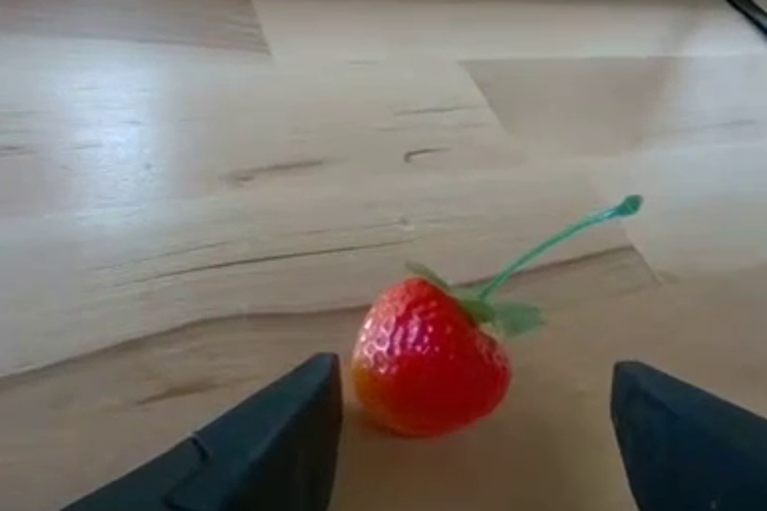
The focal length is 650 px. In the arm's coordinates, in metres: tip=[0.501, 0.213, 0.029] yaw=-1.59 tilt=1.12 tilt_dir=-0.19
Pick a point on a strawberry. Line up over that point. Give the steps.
Strawberry: at (430, 356)
Going straight down, the gripper lands at: (478, 384)
Offset right in the picture ≈ -0.012 m
Offset up in the picture ≈ -0.003 m
Picture right, in the arm's axes = (cos(yaw), sin(yaw)) = (cos(-1.59), sin(-1.59)) = (-0.019, -1.000)
Picture up, in the arm's axes = (-sin(yaw), cos(yaw)) = (1.000, -0.019)
Move = offset right × picture right + offset up × picture up = -0.012 × (-0.019, -1.000) + (-0.003) × (1.000, -0.019) = (-0.003, 0.012) m
New position = tip + move = (0.501, 0.213) + (-0.003, 0.012) = (0.498, 0.225) m
Distance to move = √((-0.003)² + 0.012²) = 0.012 m
Already lined up (within 0.02 m)? 0.012 < 0.02, so yes
